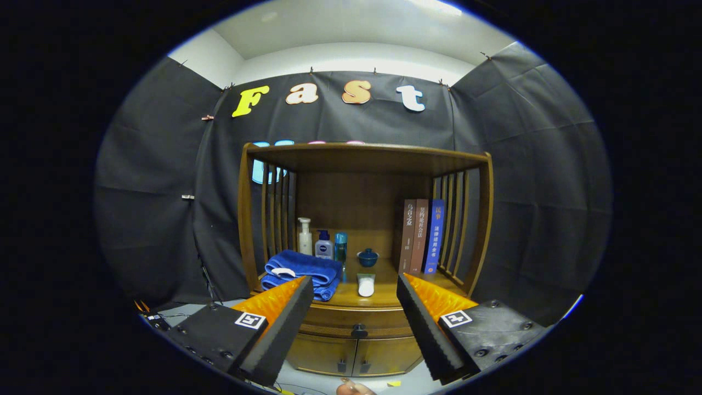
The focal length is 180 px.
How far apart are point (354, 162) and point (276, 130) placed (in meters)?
0.892

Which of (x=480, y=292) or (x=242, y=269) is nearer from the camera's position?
(x=480, y=292)

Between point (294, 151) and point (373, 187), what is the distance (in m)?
0.387

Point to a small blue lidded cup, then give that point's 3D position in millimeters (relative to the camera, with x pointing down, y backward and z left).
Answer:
(367, 257), at (194, -559, -41)

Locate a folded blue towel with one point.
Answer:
(303,272)

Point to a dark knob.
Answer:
(359, 331)

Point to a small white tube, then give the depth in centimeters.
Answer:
[366,285], 39.3 centimeters

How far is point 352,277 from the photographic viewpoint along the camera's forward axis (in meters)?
0.486

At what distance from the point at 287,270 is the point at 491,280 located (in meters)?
1.049

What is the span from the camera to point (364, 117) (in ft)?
3.544

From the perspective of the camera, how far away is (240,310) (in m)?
0.070

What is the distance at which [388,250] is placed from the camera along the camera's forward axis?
673 mm

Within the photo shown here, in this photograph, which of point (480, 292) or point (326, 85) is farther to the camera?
point (326, 85)

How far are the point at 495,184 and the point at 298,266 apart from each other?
107.8 centimetres

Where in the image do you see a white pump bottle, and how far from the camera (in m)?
(305,236), 0.552 m

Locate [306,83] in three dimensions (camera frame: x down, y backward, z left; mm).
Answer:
(-1145, -1102, 401)

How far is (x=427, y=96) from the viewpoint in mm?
1137

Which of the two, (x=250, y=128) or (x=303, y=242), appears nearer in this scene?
(x=303, y=242)

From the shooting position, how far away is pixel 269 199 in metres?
0.492

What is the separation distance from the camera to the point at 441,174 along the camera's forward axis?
564mm

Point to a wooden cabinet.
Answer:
[364, 164]

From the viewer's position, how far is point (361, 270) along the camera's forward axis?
0.544 m

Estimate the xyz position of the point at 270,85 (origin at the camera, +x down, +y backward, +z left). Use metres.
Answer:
(-1.149, -1.052, 0.712)
